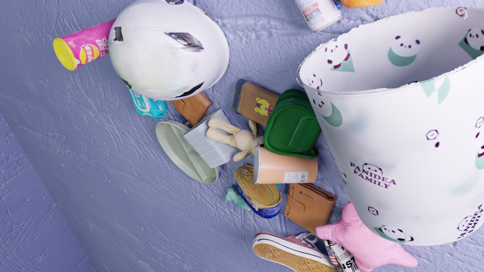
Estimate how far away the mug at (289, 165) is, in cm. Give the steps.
Edges: (253, 165), (317, 165)
Physical size ≈ 13.2 cm
Apparent size = 317 − 253 = 64 px
Focal length ≈ 350 px
Distance = focal length × physical size / apparent size = 350 × 13.2 / 64 = 72.2 cm
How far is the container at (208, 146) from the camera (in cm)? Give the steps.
Edges: (201, 120), (231, 159)
Physical size ≈ 11.9 cm
Apparent size = √((231 − 201)² + (159 − 120)²) = 49 px
Distance = focal length × physical size / apparent size = 350 × 11.9 / 49 = 85.0 cm
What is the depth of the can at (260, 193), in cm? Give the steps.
Edges: (235, 173), (280, 210)
Physical size ≈ 14.2 cm
Apparent size = √((280 − 235)² + (210 − 173)²) = 58 px
Distance = focal length × physical size / apparent size = 350 × 14.2 / 58 = 85.7 cm
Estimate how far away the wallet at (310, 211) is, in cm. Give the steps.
Edges: (287, 195), (330, 216)
Physical size ≈ 11.1 cm
Apparent size = √((330 − 287)² + (216 − 195)²) = 48 px
Distance = focal length × physical size / apparent size = 350 × 11.1 / 48 = 80.9 cm
